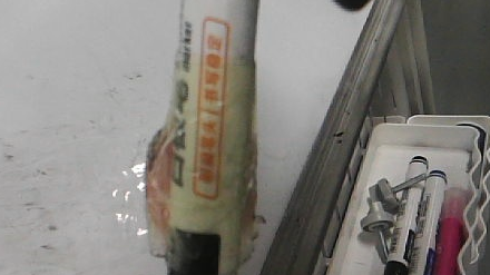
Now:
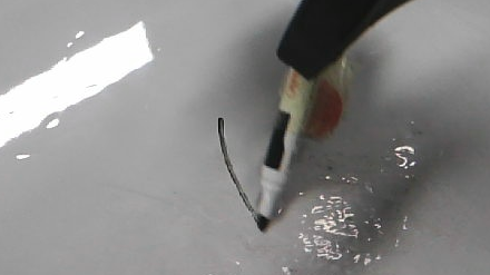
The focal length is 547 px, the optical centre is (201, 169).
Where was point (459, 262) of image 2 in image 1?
hidden
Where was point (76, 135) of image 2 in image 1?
out of view
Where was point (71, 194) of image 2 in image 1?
out of view
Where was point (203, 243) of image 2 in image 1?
out of view
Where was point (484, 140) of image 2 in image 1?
hidden
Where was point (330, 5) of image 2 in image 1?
moved
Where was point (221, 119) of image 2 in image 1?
out of view
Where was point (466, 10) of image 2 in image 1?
out of view
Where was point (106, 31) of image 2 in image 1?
out of view
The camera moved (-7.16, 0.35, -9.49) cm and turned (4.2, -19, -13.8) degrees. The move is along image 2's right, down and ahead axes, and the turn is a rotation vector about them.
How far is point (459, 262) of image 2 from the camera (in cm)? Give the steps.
In image 1: hidden, so can't triangulate
Depth ≈ 30.1 cm
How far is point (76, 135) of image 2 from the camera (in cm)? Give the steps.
In image 1: out of view, so can't triangulate
Depth ≈ 26.8 cm
